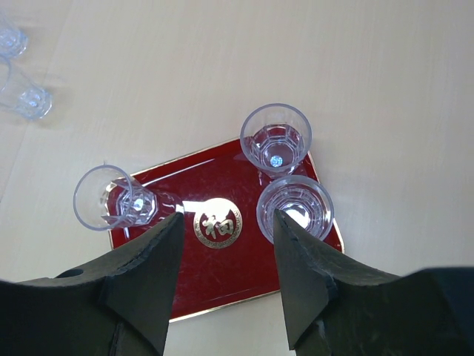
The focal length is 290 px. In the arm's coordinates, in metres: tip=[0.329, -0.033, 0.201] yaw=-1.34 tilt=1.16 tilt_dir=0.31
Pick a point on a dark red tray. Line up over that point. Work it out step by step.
Dark red tray: at (231, 270)
Going straight down, the gripper lands at: (262, 242)
Offset right in the image ≈ -0.035 m
Offset up in the image ≈ -0.029 m
Image right, in the arm's axes = (cos(yaw), sin(yaw)) = (cos(-1.34), sin(-1.34)) = (0.229, -0.973)
Image up, in the arm's axes = (-sin(yaw), cos(yaw)) = (0.973, 0.229)
Move = offset right × image right + offset up × image up = -0.035 × (0.229, -0.973) + (-0.029) × (0.973, 0.229) = (-0.036, 0.027) m
Target = tip + move = (0.329, -0.033) + (-0.036, 0.027) = (0.293, -0.006) m
Distance to move = √((-0.036)² + 0.027²) = 0.045 m
Lined up to begin with (within 0.02 m)? 0.045 ≥ 0.02, so no
